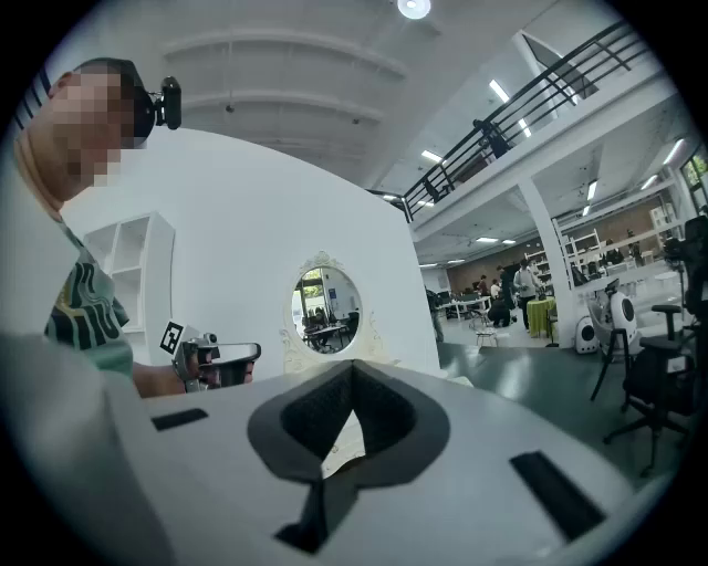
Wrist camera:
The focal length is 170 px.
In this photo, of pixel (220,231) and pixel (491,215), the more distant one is pixel (491,215).
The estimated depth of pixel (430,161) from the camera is 456 centimeters.
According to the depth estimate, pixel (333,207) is 124 centimeters from the camera.
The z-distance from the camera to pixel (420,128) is 301 centimeters.
